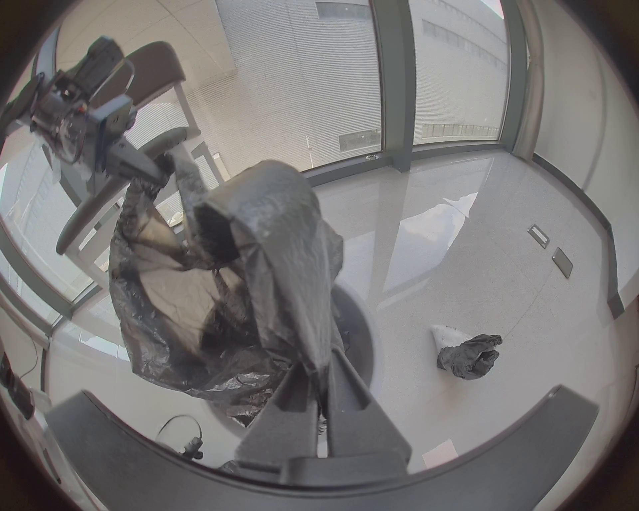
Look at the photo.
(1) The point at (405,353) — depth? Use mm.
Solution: 339 mm
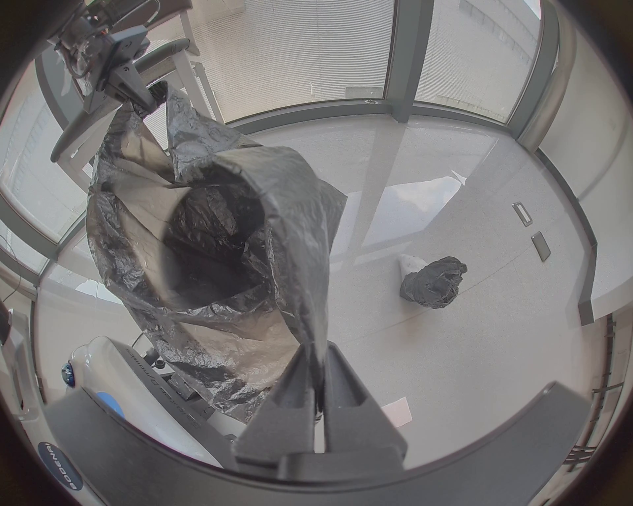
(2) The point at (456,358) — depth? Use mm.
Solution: 294 mm
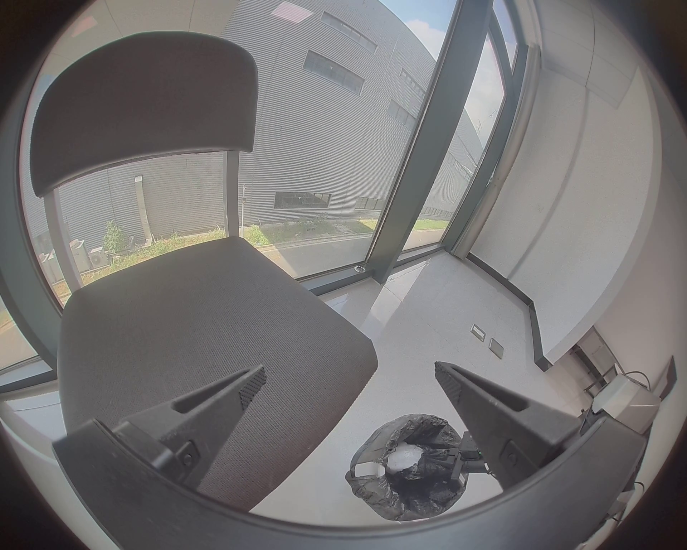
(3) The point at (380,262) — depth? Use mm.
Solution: 1110 mm
